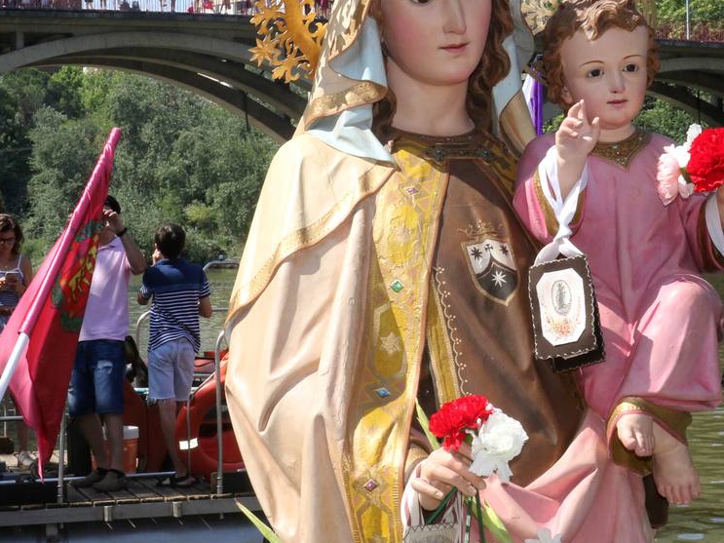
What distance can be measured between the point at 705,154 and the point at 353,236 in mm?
764

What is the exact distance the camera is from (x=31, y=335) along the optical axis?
23.4ft

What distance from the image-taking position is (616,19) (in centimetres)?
363

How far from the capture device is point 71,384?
9.53 m

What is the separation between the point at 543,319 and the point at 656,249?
0.33 metres

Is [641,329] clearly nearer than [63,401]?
Yes

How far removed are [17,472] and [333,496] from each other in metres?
7.35

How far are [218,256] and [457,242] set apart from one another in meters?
51.6

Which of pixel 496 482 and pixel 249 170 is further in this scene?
pixel 249 170

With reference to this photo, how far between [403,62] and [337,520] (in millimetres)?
1038

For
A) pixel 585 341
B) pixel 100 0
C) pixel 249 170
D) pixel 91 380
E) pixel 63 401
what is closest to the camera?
pixel 585 341

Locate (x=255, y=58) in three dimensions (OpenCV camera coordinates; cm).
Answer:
(-25, -51, 402)

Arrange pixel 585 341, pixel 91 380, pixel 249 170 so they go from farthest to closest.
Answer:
pixel 249 170
pixel 91 380
pixel 585 341

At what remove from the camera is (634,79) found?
11.9 feet

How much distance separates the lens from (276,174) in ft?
12.2

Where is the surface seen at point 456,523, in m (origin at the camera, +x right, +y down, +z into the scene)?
(0.18, 0.47, 3.17)

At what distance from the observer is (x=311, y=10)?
4039 mm

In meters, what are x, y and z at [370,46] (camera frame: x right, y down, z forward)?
(0.02, -0.50, 3.76)

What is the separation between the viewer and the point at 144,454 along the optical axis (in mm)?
10656

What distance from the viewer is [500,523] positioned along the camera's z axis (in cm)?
229

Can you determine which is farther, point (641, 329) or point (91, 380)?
point (91, 380)

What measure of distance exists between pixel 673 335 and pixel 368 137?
811 millimetres

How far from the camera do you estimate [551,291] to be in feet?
10.9
